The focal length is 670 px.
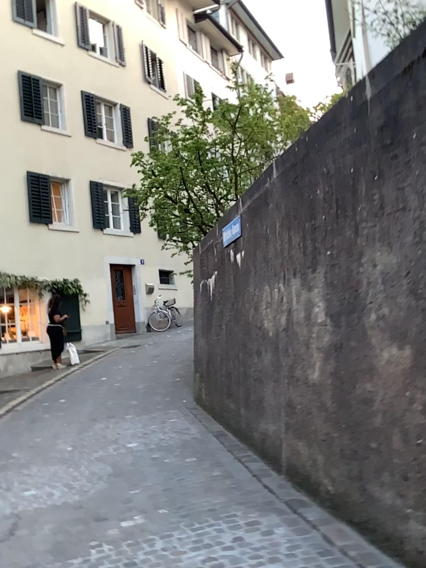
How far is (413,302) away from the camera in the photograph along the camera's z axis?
3211mm

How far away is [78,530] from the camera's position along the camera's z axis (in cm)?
441

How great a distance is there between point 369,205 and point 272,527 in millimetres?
1975

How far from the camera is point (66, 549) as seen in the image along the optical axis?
13.5 feet

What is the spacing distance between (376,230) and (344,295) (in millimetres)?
554

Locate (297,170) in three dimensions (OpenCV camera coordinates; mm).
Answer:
(618, -828, 4830)

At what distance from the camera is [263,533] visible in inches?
156

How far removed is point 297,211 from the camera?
190 inches

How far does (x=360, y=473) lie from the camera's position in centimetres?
378

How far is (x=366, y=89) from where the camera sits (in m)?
3.69

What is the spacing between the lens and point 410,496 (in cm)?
323

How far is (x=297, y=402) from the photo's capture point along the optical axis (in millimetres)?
4794

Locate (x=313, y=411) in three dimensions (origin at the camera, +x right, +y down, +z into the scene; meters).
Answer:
(0.67, 0.85, 4.50)

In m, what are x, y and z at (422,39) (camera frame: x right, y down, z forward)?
(0.98, -1.14, 3.04)
